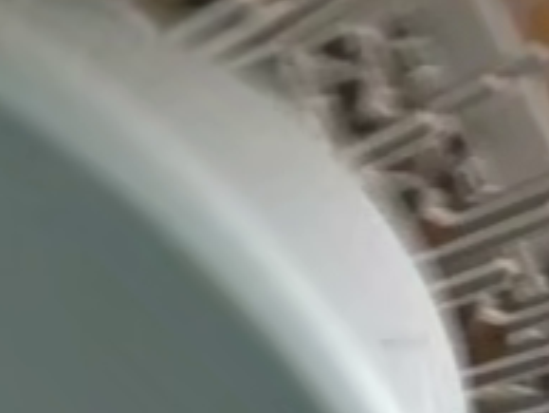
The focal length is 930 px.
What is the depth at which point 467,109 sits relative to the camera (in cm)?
44.1

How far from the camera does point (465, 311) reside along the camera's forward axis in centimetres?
40.6

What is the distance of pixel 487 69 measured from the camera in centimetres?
43.6

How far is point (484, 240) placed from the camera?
42.0 centimetres

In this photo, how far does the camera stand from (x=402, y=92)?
1.408 ft

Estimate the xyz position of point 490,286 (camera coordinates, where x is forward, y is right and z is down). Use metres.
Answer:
(0.415, 0.100, 0.037)

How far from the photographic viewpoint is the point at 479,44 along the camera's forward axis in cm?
43.6

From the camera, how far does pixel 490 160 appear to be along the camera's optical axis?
445 mm

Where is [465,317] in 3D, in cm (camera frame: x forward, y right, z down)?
(40.6, 8.6, 5.0)

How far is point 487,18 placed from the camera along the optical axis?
0.434 metres

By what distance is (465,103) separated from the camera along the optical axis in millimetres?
440
